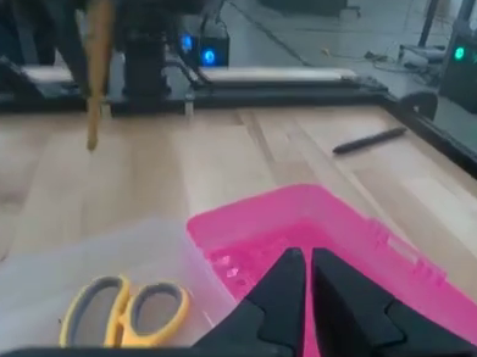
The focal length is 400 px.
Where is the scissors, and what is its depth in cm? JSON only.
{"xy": [111, 319], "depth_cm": 24.4}
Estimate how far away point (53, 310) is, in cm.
25.7
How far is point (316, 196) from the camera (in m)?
0.358
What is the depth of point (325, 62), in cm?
365.3
